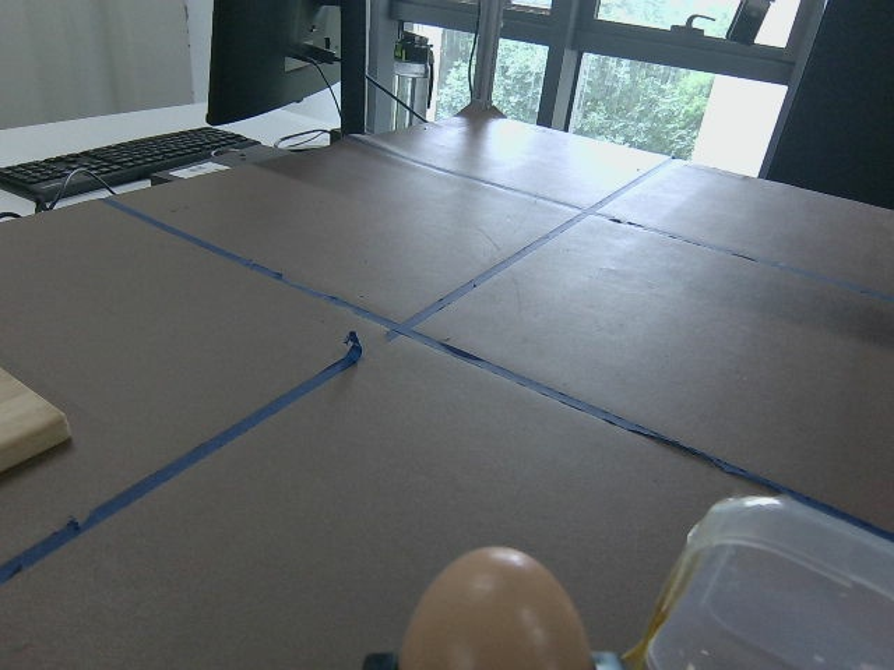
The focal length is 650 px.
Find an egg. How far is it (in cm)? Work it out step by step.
Pixel: (492, 614)
Edges: (416, 608), (576, 608)
Apparent size = 576 - 416 = 160 px
Physical size ~ 3.9 cm
Depth = focal length * physical size / apparent size = 650 * 3.9 / 160 = 15.8 cm
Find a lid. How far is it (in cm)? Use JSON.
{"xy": [761, 588], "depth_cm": 26.8}
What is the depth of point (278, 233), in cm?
66.7
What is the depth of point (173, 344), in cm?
47.1
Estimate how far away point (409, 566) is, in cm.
32.1
